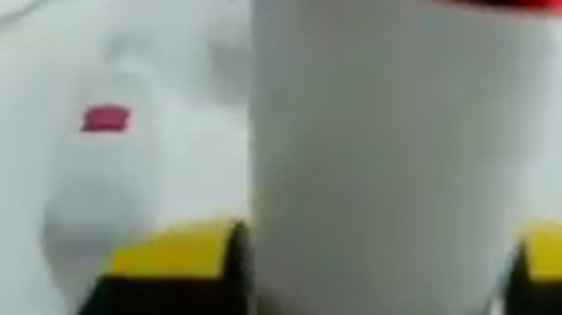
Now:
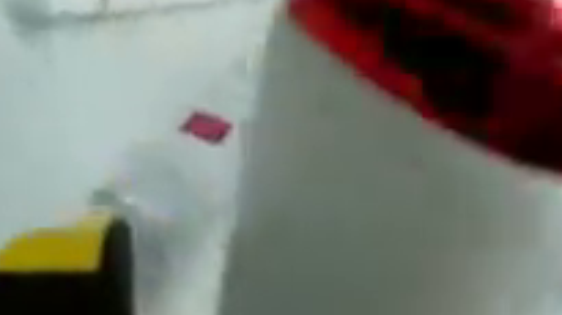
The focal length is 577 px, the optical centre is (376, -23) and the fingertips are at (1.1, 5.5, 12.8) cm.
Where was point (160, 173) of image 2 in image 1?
[82, 185]
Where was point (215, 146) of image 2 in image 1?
[125, 134]
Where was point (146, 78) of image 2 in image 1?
[13, 97]
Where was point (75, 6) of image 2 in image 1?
out of view
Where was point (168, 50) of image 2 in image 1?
[13, 65]
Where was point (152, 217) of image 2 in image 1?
[98, 229]
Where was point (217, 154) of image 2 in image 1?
[131, 140]
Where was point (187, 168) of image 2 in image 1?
[104, 169]
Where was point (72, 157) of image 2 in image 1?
out of view
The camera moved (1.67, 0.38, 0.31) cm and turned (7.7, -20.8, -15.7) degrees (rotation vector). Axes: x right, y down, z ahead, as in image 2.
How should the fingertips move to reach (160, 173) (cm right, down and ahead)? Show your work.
Same point in image 1: (82, 185)
Lens distortion: too large to triangulate
Estimated depth ≈ 14.8 cm
Right of the camera ≈ -6.1 cm
Down from the camera ≈ 5.6 cm
Offset = (right, down, depth) − fingertips = (-6.1, 5.6, 14.8) − (1.1, 5.5, 12.8) = (-7.2, 0.1, 2.0) cm
Between the fingers? no
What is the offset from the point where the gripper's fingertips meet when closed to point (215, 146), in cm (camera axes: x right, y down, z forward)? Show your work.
Same point in image 1: (125, 134)
Lens distortion: too large to triangulate
Estimated depth ≈ 16.8 cm
Right of the camera ≈ -5.0 cm
Down from the camera ≈ 5.2 cm
Offset = (right, down, depth) − fingertips = (-5.0, 5.2, 16.8) − (1.1, 5.5, 12.8) = (-6.1, -0.3, 4.0) cm
Between the fingers? no
